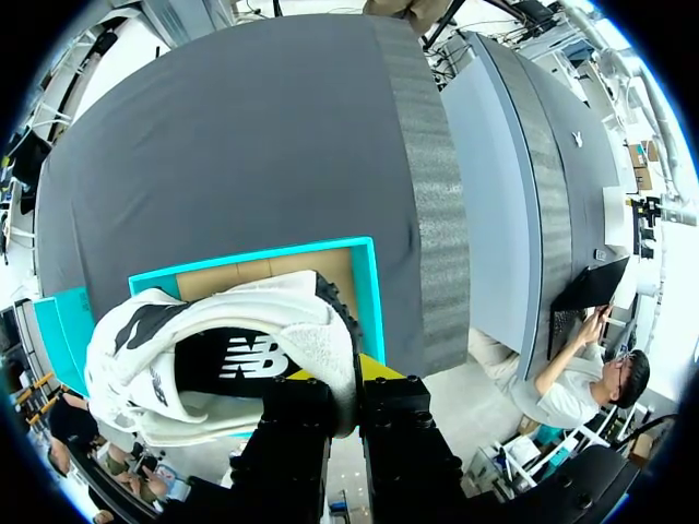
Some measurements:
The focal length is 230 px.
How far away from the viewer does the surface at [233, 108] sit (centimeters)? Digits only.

34.5

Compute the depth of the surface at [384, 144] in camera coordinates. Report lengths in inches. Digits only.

15.6

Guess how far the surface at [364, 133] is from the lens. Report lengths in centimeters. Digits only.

39.0

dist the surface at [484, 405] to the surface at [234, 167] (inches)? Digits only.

93.4

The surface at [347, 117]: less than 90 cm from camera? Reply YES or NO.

YES

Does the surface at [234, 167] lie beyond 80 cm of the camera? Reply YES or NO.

NO

